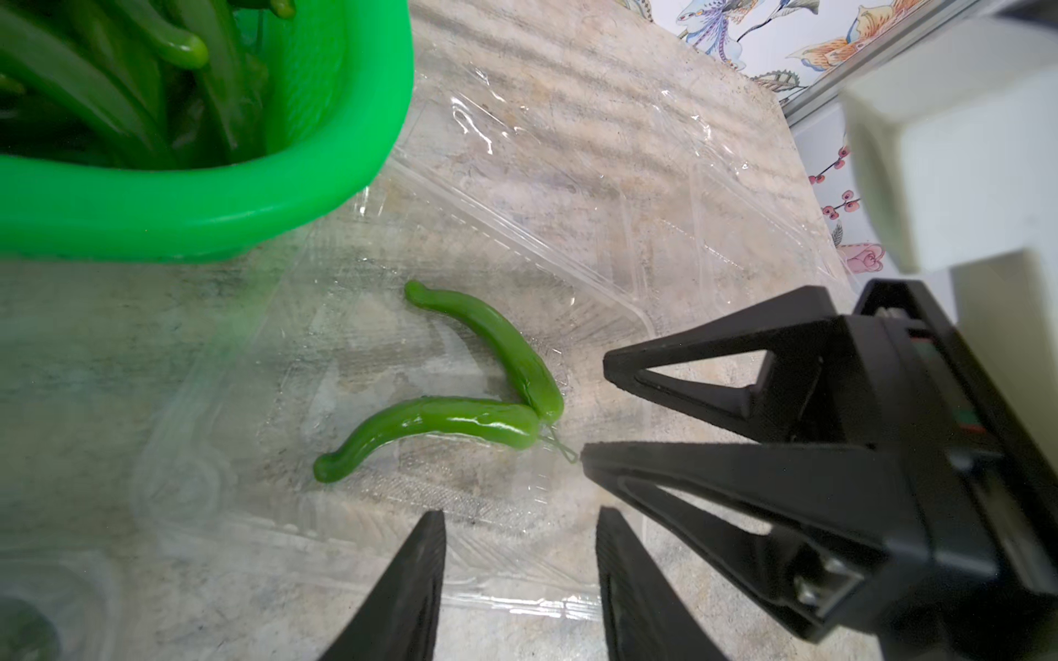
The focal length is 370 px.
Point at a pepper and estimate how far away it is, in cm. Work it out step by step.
Position in the image: (482, 418)
Endpoints: (341, 446), (535, 412)
Size in pixels = √((535 - 341)² + (446 - 412)²) = 197 px
True size ≈ 8.1 cm
Distance = focal length × true size / size in pixels = 370 × 8.1 / 197 = 15.2 cm
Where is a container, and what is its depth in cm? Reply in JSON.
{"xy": [339, 350], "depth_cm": 16.9}
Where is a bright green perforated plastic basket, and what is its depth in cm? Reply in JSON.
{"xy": [134, 230], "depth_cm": 6.8}
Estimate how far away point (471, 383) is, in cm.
19.7
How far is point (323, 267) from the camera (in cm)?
17.5
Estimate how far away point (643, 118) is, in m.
0.363
